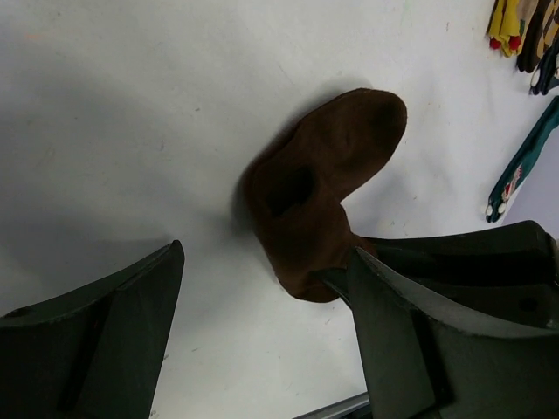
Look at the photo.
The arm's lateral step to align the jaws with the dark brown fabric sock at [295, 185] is fifteen millimetres to the right.
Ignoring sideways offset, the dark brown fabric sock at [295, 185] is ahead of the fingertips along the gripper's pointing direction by forty-five millimetres.
